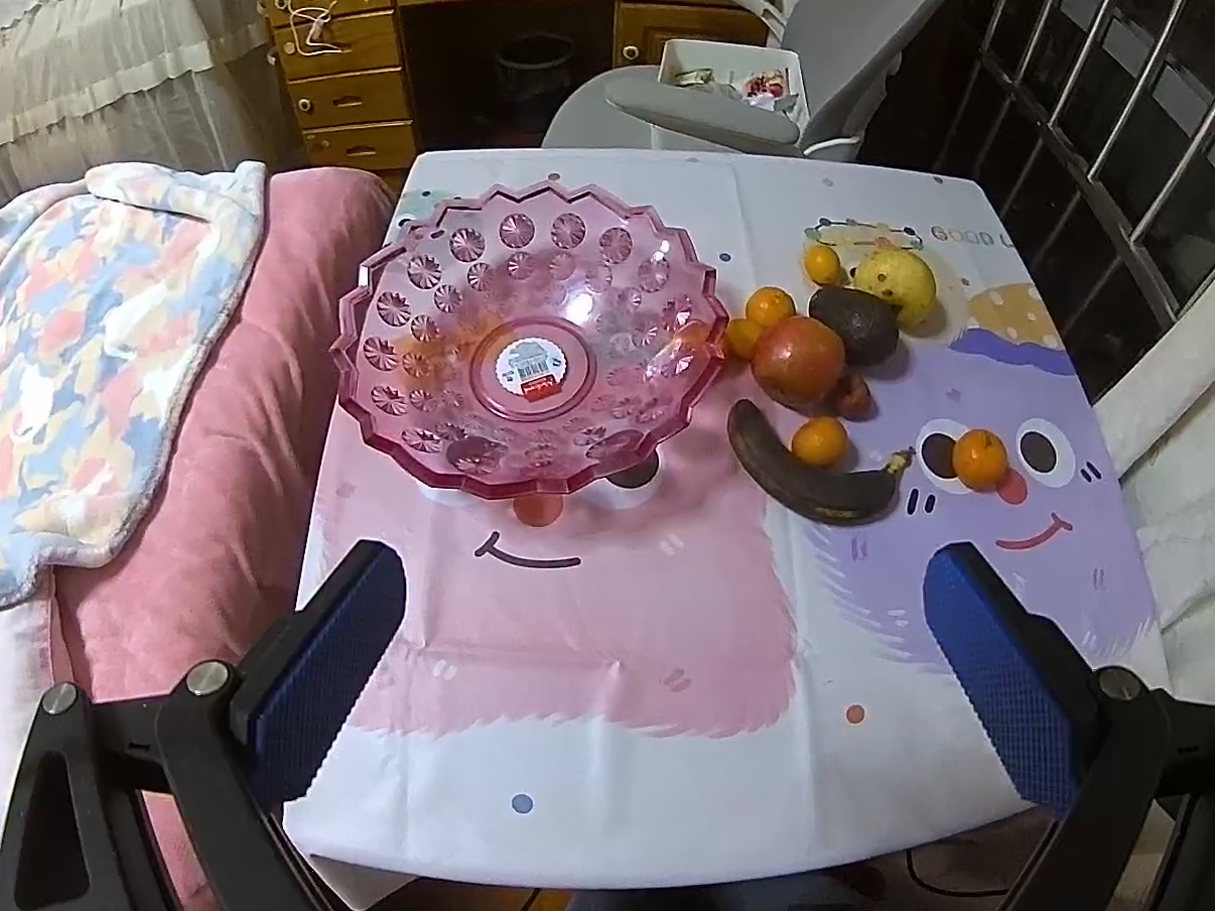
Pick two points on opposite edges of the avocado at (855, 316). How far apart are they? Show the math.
Actual size ≈ 7.3 cm
Edges: (831, 285), (888, 358)
Size in the image = √((888 − 831)² + (358 − 285)²) = 93 px
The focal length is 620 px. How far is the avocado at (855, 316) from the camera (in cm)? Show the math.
Depth = focal length × actual size ÷ size in the image = 620 × 7.3 ÷ 93 = 48.7 cm
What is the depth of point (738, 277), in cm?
54.0
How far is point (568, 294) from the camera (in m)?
0.50
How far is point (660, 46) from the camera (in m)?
1.23
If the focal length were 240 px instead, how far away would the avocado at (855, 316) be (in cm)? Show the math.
Depth = focal length × actual size ÷ size in the image = 240 × 7.3 ÷ 93 = 18.8 cm
